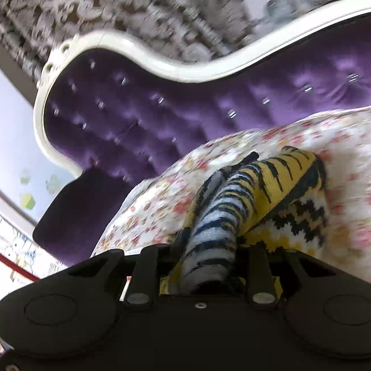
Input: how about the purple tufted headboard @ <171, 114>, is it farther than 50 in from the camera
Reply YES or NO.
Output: NO
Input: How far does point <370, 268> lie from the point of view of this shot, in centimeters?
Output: About 14 cm from the camera.
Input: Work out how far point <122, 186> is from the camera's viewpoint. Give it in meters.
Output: That's 0.66 m.
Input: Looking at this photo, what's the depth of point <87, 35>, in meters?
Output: 0.46 m, roughly.
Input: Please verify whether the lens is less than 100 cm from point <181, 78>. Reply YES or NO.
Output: YES
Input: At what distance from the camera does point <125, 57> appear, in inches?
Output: 19 in or so.
